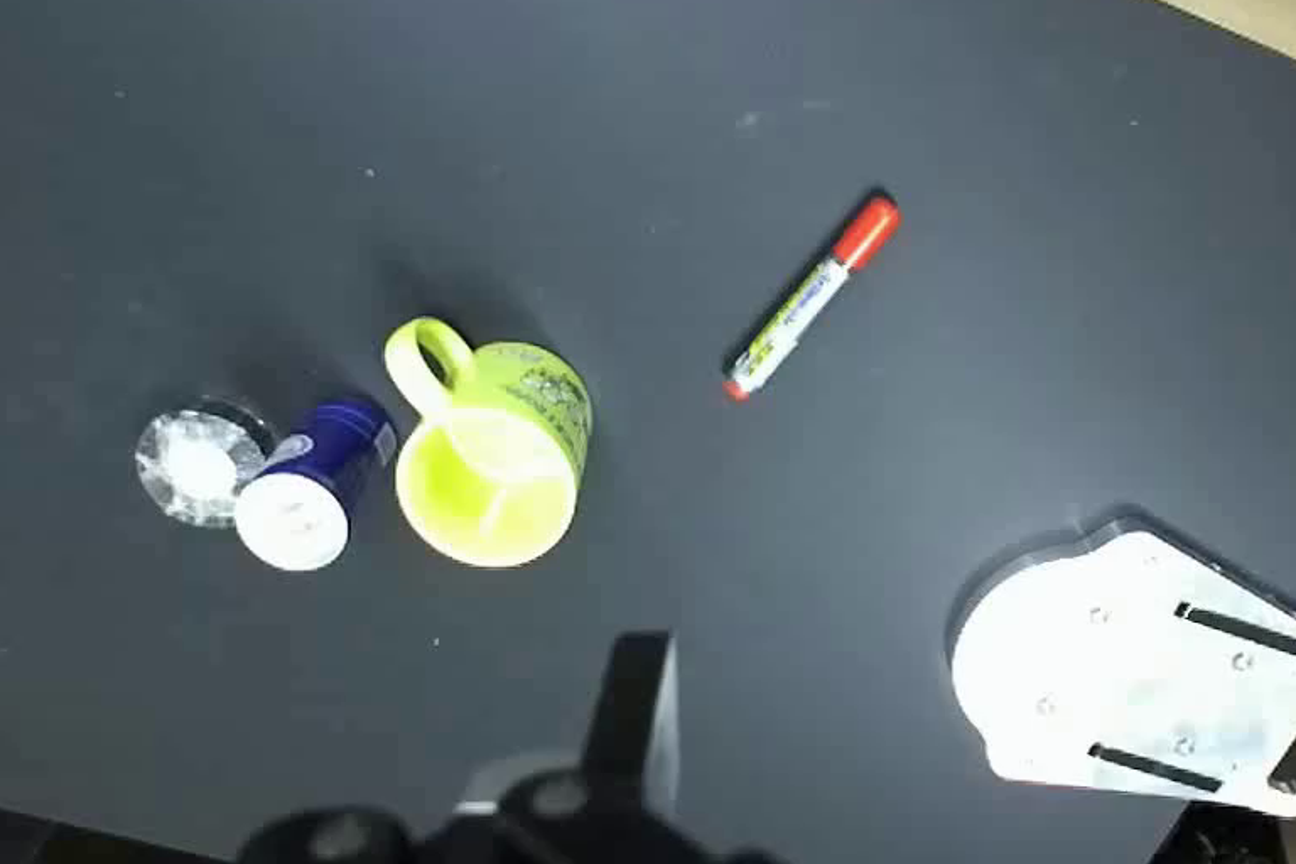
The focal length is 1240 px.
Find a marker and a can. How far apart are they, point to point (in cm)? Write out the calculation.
Marker: at (804, 306), depth ≈ 65.2 cm
Can: at (326, 468), depth ≈ 60.5 cm
Difference across the image ≈ 25.0 cm
Depth difference = 65.2 − 60.5 = 4.7 cm
Distance = √(difference across the image² + depth difference²) = √(25.0² + 4.7²) = 25.4 cm
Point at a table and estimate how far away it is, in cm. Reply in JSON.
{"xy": [1129, 292], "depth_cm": 67.1}
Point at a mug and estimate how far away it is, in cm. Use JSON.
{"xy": [496, 442], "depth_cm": 65.4}
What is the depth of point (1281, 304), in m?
0.678
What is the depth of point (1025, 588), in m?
0.734
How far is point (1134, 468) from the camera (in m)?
0.722
